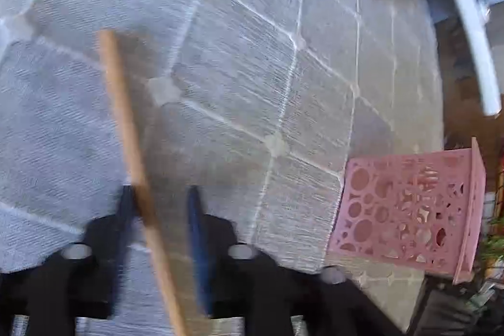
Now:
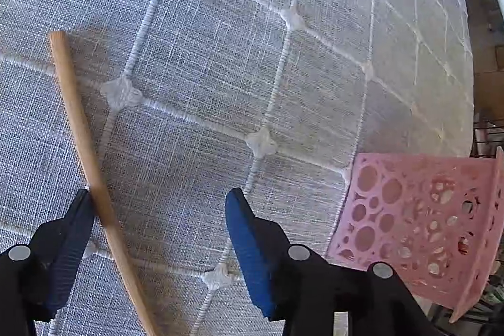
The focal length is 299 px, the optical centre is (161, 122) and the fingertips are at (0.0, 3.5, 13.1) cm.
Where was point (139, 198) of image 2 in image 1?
[175, 191]
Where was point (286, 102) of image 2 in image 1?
[294, 111]
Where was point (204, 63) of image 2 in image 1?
[232, 71]
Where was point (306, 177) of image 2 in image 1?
[310, 177]
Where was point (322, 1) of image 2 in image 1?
[320, 27]
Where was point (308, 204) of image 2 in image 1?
[312, 202]
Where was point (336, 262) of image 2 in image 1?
[335, 258]
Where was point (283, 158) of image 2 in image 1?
[293, 159]
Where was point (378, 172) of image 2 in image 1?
[369, 172]
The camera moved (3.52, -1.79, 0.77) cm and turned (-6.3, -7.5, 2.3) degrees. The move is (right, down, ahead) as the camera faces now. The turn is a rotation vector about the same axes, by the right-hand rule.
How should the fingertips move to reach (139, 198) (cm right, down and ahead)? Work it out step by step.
Match in image 1: (175, 191)
Lens distortion: small
Corrected for the turn = (175, 191) rotated by (6.3, 7.5, -2.3) degrees = (216, 156)
Shift in x = 216 - 139 = 77 px
Pixels from centre = 216 - 161 = 55 px
Depth = (focal length × move right - pixels from centre × move ahead) / shift = (299 × 3.52 - 55 × 0.77) / 77 = (1052.48 - 42.35) / 77 = 1010.13 / 77 = 13.1 cm
Right of the camera = (x - centre x) × depth / focal length = (139 - 161) × 13.1 / 299 = -1.0 cm
Down from the camera = (y - centre y) × depth / focal length = (198 - 122) × 13.1 / 299 = 3.3 cm
Offset = (right, down, depth) - fingertips = (-1.0, 3.3, 13.1) - (0.0, 3.5, 13.1) = (-1.0, -0.2, 0.0) cm
Between the fingers? yes
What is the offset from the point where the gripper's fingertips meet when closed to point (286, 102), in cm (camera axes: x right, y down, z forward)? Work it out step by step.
Match in image 1: (294, 111)
Lens distortion: small
Corrected for the turn = (294, 111) rotated by (6.3, 7.5, -2.3) degrees = (345, 69)
Shift in x = 345 - 286 = 59 px
Pixels from centre = 345 - 161 = 184 px
Depth = (focal length × move right - pixels from centre × move ahead) / shift = (299 × 3.52 - 184 × 0.77) / 59 = (1052.48 - 141.68) / 59 = 910.8 / 59 = 15.4 cm
Right of the camera ≈ 6.9 cm
Down from the camera ≈ -1.1 cm
Offset = (right, down, depth) - fingertips = (6.9, -1.1, 15.4) - (0.0, 3.5, 13.1) = (6.9, -4.6, 2.3) cm
Between the fingers? no
